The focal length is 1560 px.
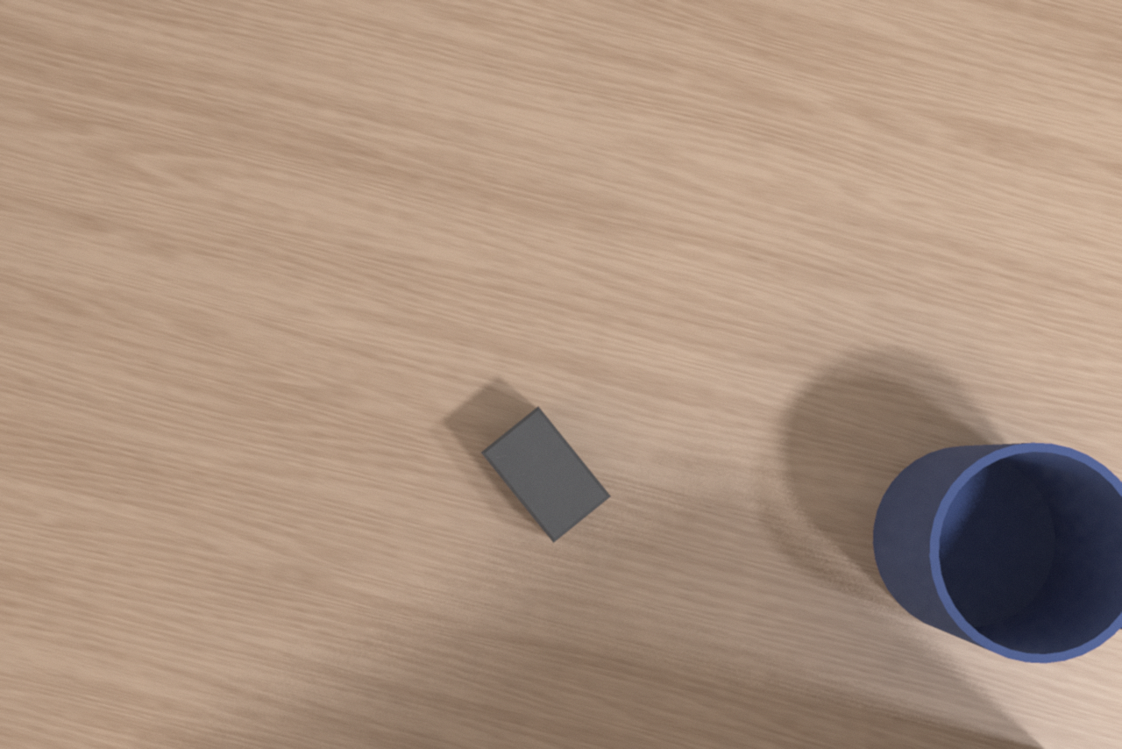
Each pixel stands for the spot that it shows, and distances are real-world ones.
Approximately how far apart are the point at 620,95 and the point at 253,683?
268 millimetres

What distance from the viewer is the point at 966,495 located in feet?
1.967

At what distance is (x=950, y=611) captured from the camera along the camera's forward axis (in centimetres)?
51.2

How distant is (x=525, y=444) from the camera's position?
571mm

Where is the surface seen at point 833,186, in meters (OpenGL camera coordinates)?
(0.107, 0.074, -0.610)

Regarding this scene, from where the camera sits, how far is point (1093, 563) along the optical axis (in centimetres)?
55.5

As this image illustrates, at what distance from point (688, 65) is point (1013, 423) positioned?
18.9 centimetres

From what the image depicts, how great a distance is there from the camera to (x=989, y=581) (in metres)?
0.598

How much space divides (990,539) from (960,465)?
8.2 cm

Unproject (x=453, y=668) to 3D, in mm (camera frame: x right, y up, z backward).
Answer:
(-41, -113, -598)

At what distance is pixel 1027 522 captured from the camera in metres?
0.599

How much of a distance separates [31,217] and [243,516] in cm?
14.3

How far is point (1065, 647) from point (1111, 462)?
0.115m

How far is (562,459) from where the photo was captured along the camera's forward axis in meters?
0.570

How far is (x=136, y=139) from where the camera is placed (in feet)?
1.997

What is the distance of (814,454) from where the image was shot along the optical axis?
23.78 inches

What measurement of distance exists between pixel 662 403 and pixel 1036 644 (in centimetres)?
16.4

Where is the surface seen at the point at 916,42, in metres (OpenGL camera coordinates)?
(0.140, 0.131, -0.614)
